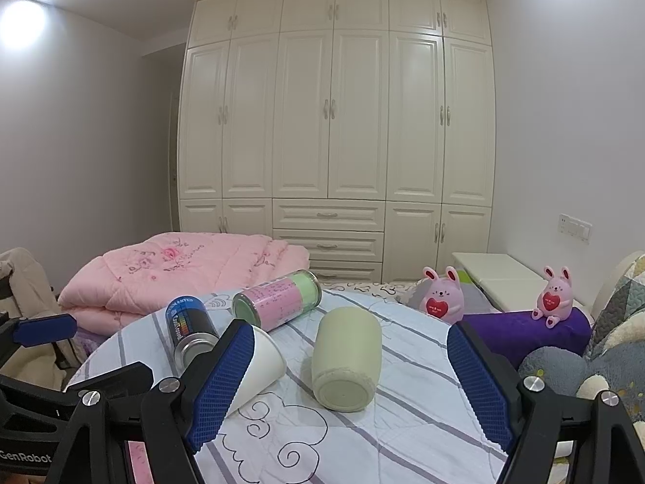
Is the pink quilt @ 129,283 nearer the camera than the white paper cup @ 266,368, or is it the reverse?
white paper cup
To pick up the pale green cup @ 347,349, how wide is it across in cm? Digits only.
6.9
